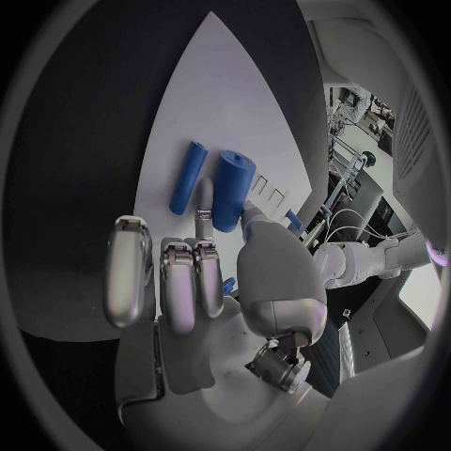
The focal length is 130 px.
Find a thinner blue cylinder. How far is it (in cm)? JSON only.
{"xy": [188, 175], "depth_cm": 9.1}
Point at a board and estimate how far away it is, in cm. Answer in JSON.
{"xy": [202, 94], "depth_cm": 7.2}
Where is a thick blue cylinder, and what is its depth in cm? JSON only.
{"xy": [232, 188], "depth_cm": 10.2}
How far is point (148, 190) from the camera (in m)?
0.09
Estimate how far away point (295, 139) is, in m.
0.15
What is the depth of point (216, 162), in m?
0.11
